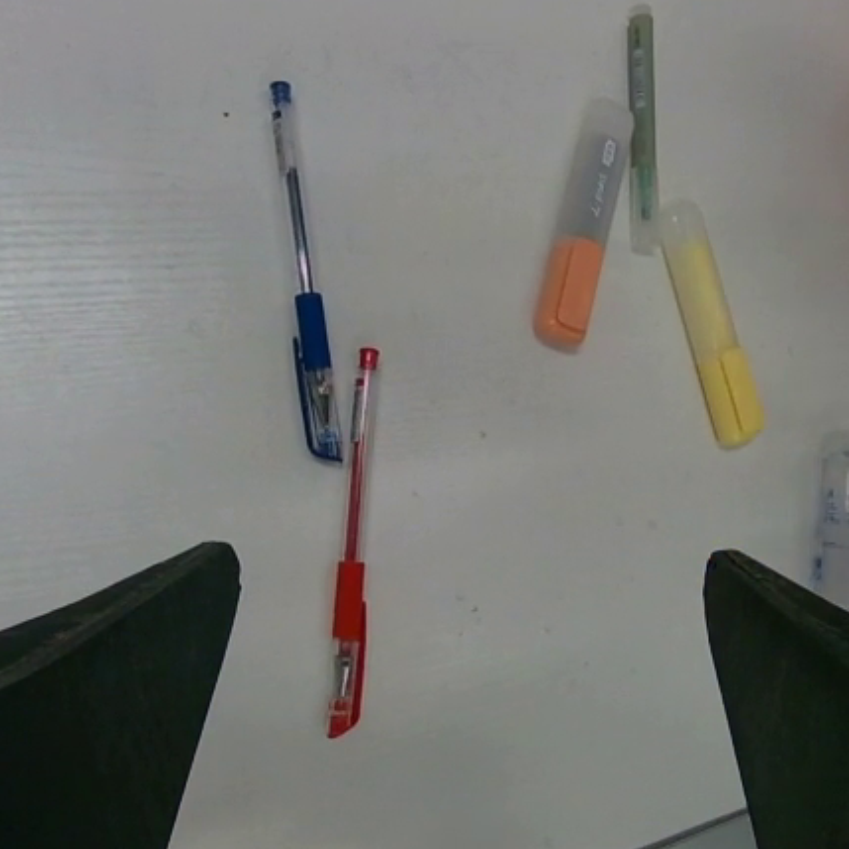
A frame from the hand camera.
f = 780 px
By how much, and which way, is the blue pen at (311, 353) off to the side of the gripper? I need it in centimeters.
left: 6.5 cm
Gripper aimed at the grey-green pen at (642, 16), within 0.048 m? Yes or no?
no
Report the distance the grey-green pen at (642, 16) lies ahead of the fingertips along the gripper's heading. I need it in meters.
0.325 m
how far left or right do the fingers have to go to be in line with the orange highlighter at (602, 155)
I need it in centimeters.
right: 5.3 cm
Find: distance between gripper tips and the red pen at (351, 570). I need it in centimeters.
15.5 cm
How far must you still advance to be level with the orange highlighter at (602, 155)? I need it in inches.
9.9 in
